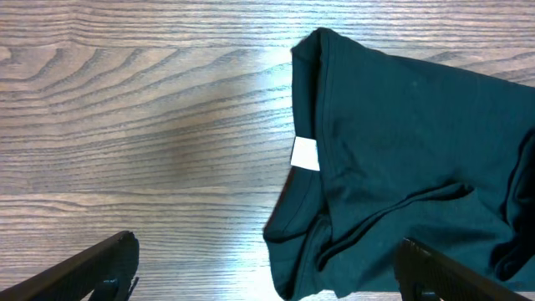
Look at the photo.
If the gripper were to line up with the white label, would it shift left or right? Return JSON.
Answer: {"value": "right"}
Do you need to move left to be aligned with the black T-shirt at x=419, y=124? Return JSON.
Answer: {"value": false}
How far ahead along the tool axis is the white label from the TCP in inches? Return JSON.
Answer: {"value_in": 5.9}
